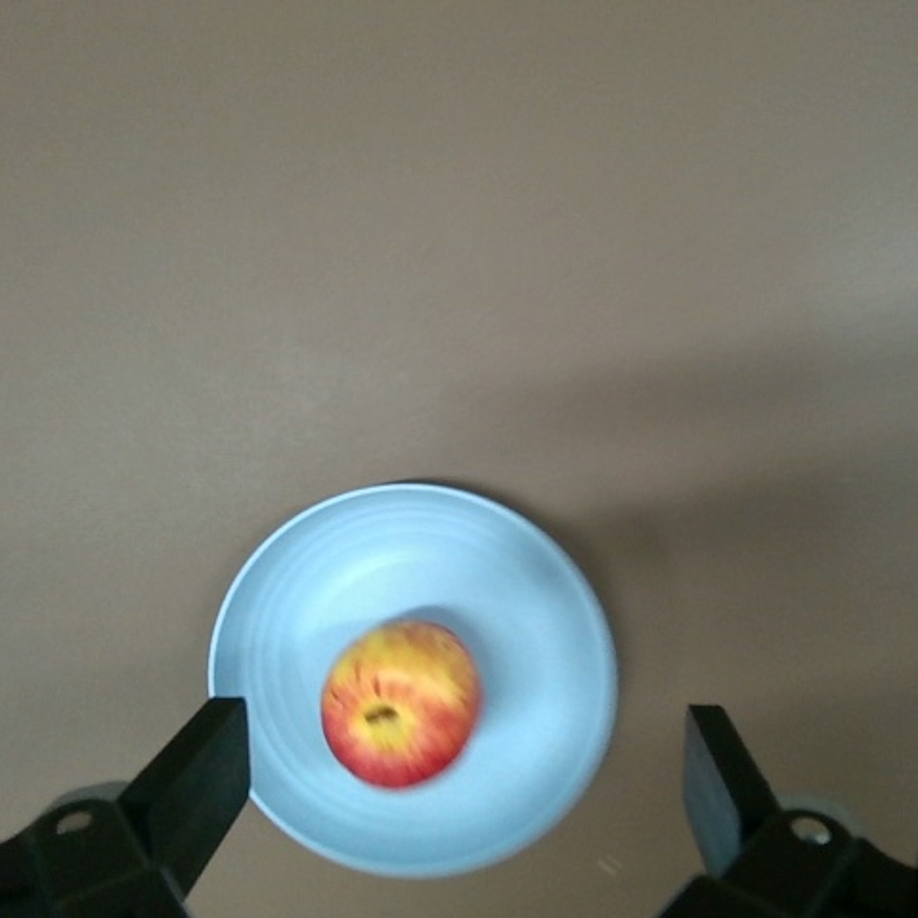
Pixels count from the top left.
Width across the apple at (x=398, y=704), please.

about 70mm

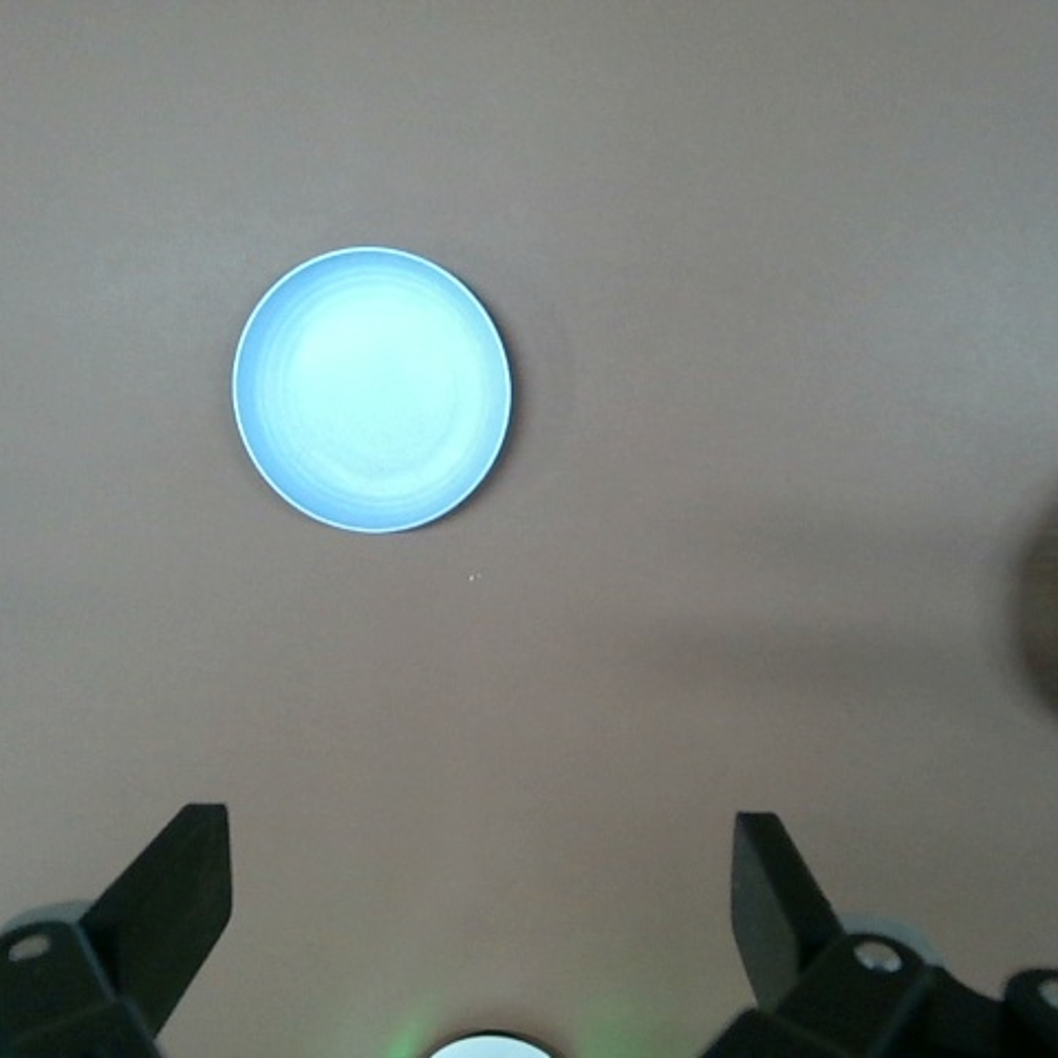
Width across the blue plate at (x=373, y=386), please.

about 200mm

